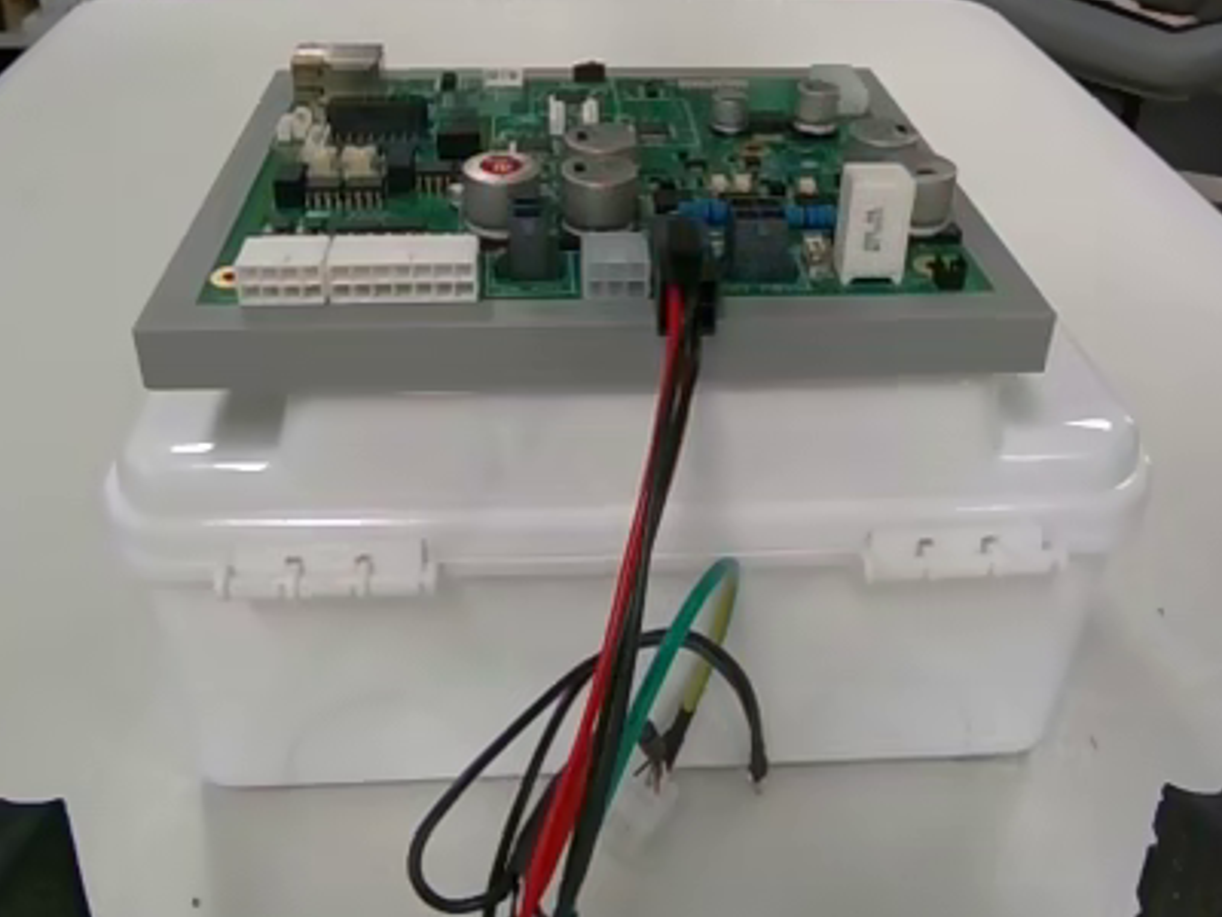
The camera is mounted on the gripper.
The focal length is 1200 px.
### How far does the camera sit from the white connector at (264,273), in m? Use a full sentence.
The estimated depth of the white connector at (264,273) from the camera is 0.256 m.

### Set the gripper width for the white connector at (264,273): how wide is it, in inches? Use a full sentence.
The span of the white connector at (264,273) from edge to edge is 0.7 in.

